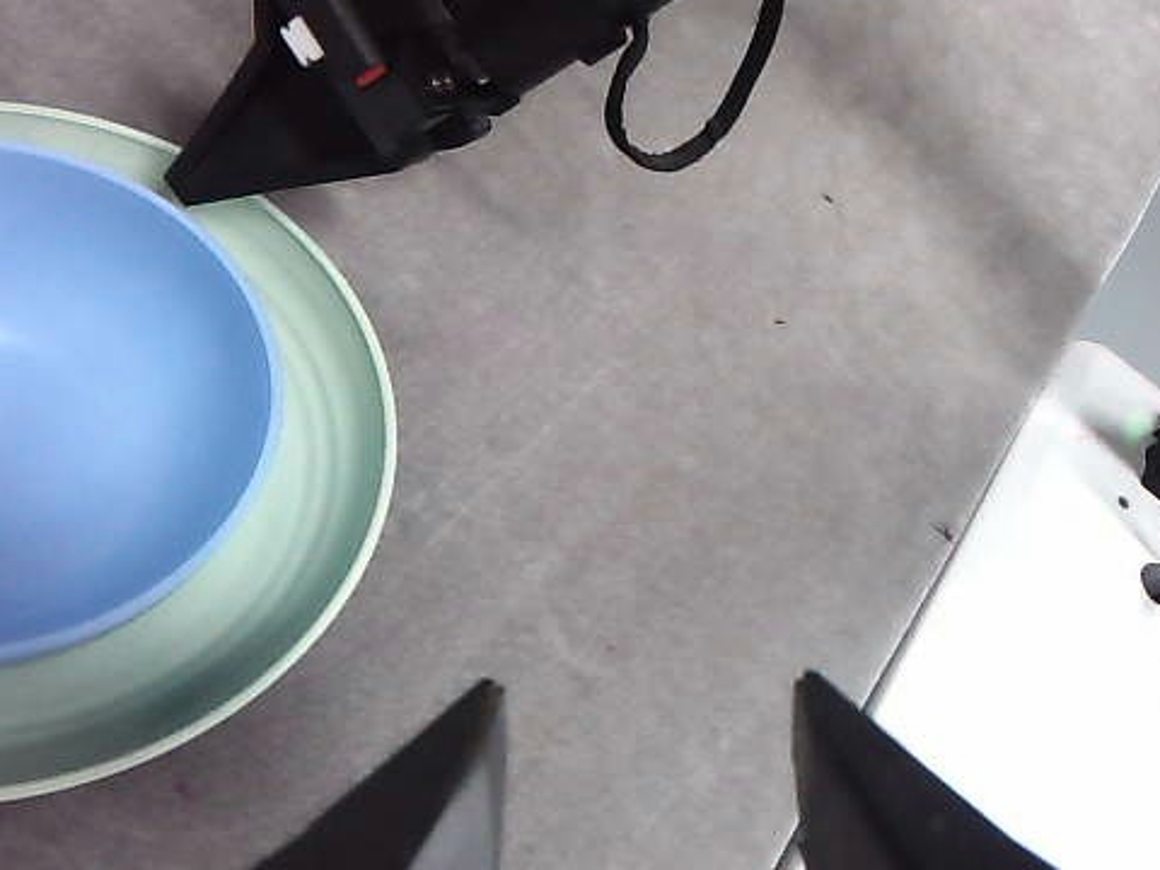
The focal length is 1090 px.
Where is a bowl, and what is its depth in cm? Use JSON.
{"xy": [30, 397], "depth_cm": 31.1}
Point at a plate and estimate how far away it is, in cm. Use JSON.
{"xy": [346, 421], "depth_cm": 33.3}
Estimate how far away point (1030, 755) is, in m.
0.396
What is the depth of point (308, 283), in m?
0.354
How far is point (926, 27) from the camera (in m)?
0.588
